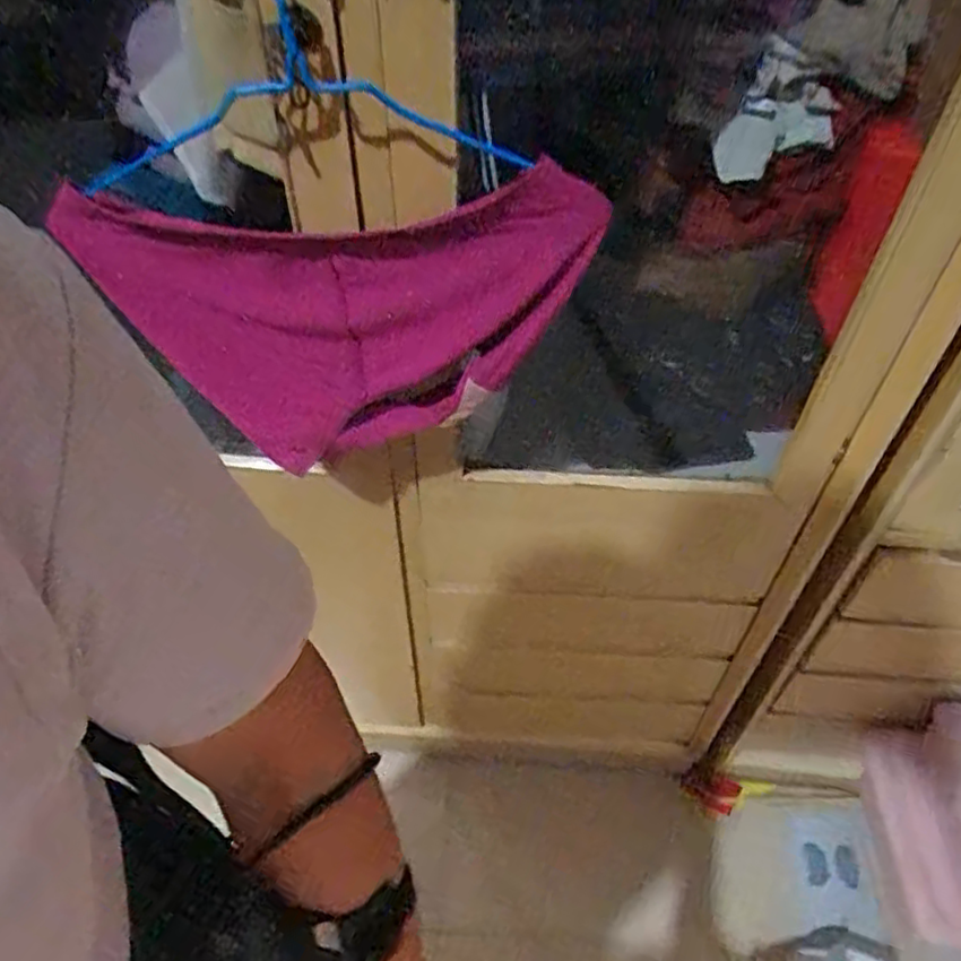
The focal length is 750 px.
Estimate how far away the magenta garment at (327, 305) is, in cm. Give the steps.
Edges: (49, 235), (611, 206)
Physical span ≈ 45.3 cm
Span in the image = sqrt((611 - 49)^2 + (235 - 206)^2) = 563 px
Distance from the camera = focal length * physical span / span in the image = 750 * 45.3 / 563 = 60.3 cm
